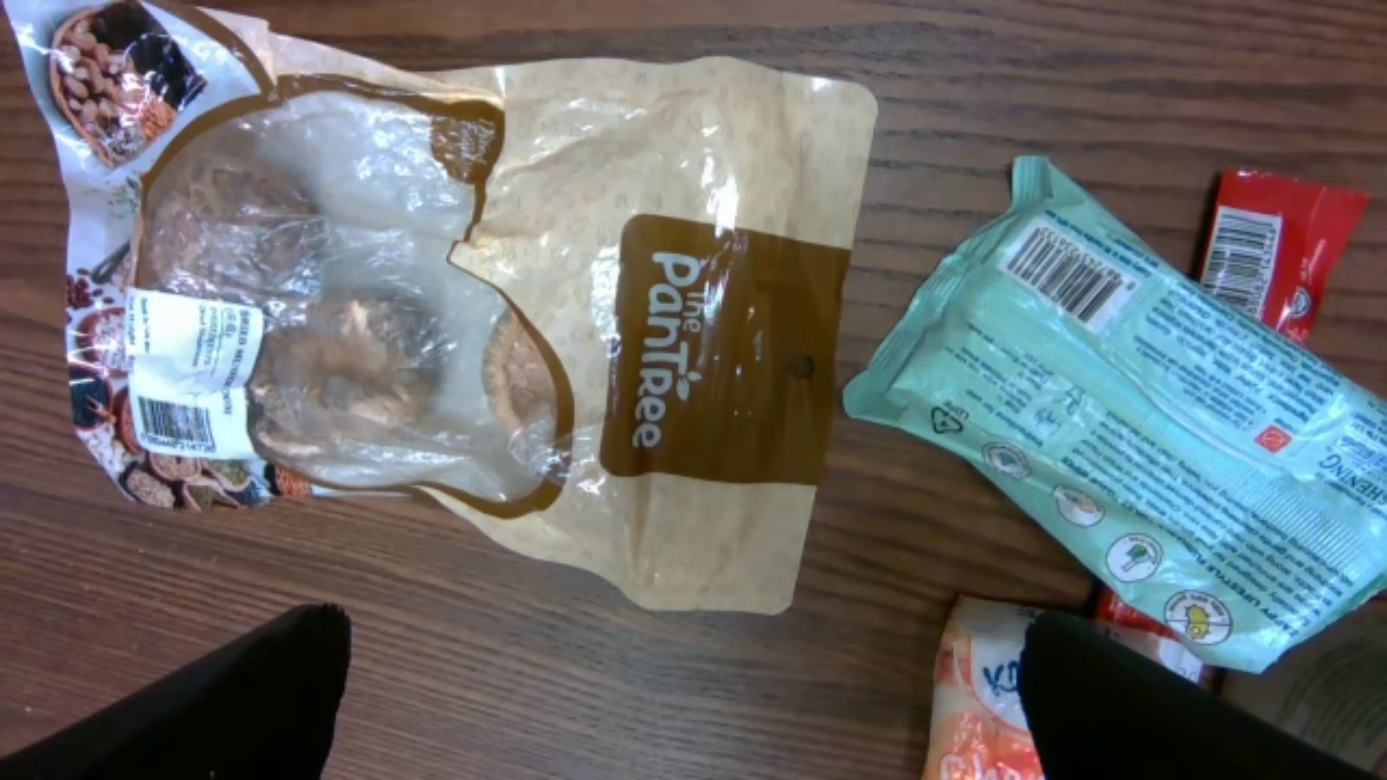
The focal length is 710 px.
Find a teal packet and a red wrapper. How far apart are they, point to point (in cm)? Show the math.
Teal packet: at (1167, 432), depth ≈ 16.6 cm
Red wrapper: at (1284, 217), depth ≈ 17.8 cm
Gap across the image ≈ 6.6 cm
Depth gap = 17.8 - 16.6 = 1.2 cm
Total distance = sqrt(gap across the image^2 + depth gap^2) = sqrt(6.6^2 + 1.2^2) = 6.7 cm
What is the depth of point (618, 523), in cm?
19.8
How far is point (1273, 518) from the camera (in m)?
0.159
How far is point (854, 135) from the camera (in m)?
0.192
